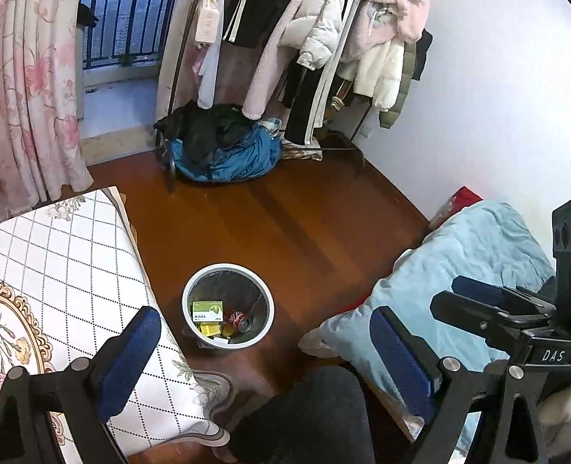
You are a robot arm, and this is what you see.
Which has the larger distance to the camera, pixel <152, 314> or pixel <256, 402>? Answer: pixel <256, 402>
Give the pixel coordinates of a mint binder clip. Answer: This photo doesn't show any mint binder clip.
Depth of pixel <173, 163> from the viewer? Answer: about 1.119m
